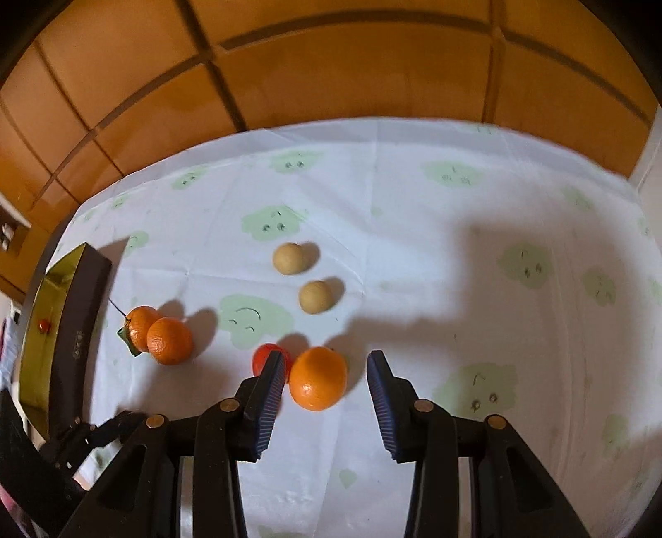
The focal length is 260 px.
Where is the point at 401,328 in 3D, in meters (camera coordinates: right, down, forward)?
(0.052, 0.027, 0.168)

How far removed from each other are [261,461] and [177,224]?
0.881 ft

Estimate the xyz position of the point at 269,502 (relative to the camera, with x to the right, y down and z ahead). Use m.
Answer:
(-0.039, 0.146, 0.126)

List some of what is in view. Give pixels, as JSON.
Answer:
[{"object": "red tomato", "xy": [262, 356]}]

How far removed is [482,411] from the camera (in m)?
0.131

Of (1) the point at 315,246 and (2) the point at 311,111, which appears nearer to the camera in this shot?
(1) the point at 315,246

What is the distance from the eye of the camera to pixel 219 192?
273 mm

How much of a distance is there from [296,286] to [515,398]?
18.8 centimetres

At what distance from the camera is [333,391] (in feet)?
0.450

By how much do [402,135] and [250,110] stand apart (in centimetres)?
23.5

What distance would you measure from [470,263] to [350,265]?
97mm

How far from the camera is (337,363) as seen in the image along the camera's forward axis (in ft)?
0.473

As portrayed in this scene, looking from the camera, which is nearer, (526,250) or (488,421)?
(488,421)

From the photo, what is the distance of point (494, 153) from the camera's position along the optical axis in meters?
0.226

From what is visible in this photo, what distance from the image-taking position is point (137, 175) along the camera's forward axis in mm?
390

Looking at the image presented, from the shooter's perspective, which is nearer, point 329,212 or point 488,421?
point 488,421

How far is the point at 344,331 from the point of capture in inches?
6.92

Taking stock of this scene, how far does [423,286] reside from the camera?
17.9cm
